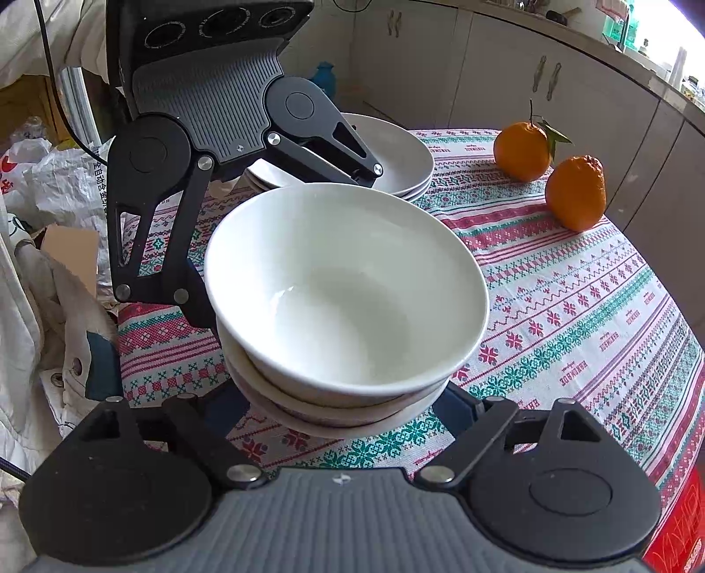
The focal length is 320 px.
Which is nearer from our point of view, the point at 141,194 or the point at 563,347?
the point at 141,194

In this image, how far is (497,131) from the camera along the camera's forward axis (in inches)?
18.60

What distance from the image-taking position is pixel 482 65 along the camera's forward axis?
90.1 cm

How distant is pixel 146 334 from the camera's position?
0.208 metres

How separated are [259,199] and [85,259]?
77.4 centimetres

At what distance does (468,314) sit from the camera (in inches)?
4.59

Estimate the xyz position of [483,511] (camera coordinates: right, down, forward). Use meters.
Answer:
(0.024, 0.035, 0.043)

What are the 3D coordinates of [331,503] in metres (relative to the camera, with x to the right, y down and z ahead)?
(-0.002, 0.034, 0.049)

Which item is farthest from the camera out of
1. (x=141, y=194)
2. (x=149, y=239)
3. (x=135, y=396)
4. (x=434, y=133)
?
(x=434, y=133)

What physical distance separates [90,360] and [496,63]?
1339mm

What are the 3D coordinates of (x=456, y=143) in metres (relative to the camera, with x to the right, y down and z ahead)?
(0.166, -0.230, 0.415)

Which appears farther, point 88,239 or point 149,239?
point 88,239

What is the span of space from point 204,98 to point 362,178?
0.350ft

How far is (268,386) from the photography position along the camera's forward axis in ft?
0.322

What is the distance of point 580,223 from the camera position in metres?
0.299

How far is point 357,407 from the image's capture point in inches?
3.87

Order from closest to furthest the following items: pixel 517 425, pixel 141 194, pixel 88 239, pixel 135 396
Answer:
pixel 517 425, pixel 141 194, pixel 135 396, pixel 88 239

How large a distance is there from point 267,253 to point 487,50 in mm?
1266

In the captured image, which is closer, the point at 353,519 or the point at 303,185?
the point at 353,519

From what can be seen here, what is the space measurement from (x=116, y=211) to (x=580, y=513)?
7.05 inches

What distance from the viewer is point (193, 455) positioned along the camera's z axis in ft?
0.211

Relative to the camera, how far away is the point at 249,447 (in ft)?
0.567

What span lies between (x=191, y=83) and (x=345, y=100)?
183.5cm
